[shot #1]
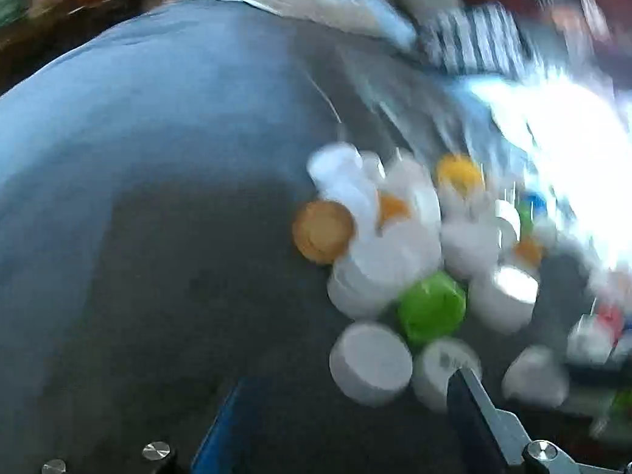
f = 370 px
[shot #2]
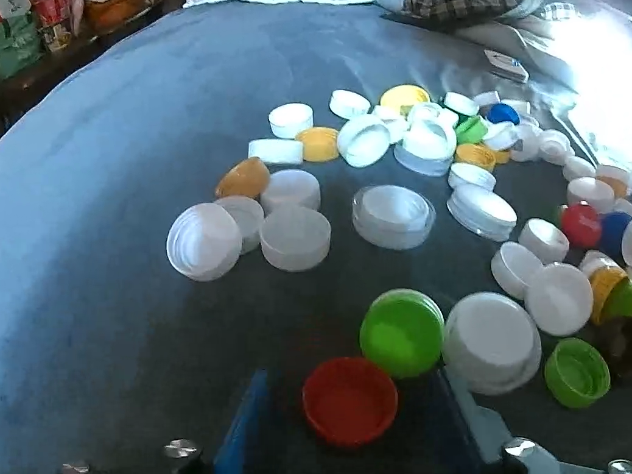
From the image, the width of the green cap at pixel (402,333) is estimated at 0.03 m.
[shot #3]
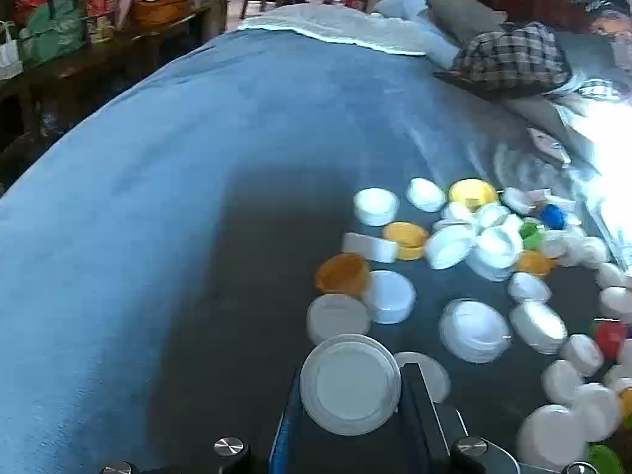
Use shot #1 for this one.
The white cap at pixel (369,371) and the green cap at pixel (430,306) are 0.04 m apart.
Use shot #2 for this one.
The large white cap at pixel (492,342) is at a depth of 0.13 m.
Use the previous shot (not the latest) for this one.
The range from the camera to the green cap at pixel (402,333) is 0.12 m.
